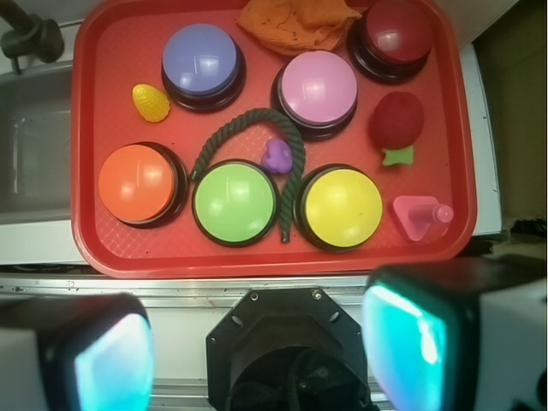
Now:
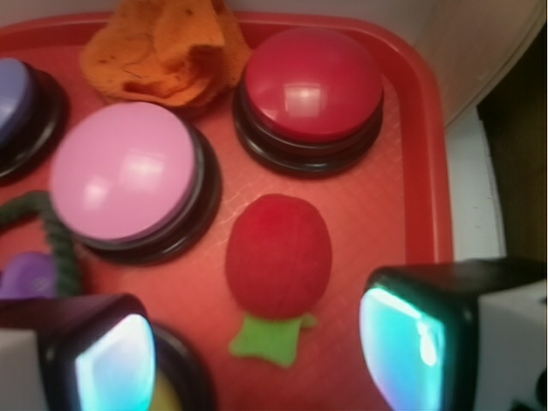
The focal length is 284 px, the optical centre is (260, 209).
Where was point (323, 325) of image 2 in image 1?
[413, 151]
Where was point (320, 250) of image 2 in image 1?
[420, 110]
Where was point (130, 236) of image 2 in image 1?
[336, 118]
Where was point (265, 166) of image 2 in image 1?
[372, 78]
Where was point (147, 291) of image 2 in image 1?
[329, 150]
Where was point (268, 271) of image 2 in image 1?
[402, 120]
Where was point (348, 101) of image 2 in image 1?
[418, 39]
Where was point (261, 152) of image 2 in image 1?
[372, 70]
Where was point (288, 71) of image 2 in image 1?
[389, 26]
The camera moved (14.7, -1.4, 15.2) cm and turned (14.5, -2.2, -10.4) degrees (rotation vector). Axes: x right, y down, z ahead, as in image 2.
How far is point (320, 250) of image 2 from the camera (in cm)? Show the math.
In image 1: (420, 110)
Lens distortion: too large to triangulate
Depth ≈ 11.2 cm
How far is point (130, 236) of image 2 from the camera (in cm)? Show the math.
In image 1: (336, 118)
Lens distortion: small
With the camera's turn undone = (336, 118) rotated by (-14.5, 2.2, 10.4) degrees = (353, 207)
Disparity in x = 353 − 130 = 223 px
Pixels from centre = 353 − 260 = 93 px
Depth = (focal length × move right − pixels from centre × move ahead) ÷ disparity = (284 × 14.7 − 93 × 15.2) ÷ 223 = (4174.8 − 1413.6) ÷ 223 = 2761.2 ÷ 223 = 12.4 cm
